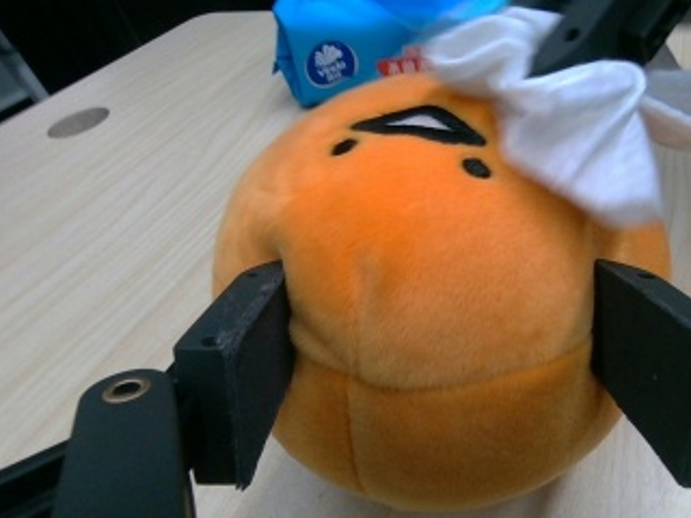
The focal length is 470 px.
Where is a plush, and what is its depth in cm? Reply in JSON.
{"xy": [448, 406], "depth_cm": 7.6}
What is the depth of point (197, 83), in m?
0.41
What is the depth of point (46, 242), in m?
0.27
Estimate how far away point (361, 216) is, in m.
0.08
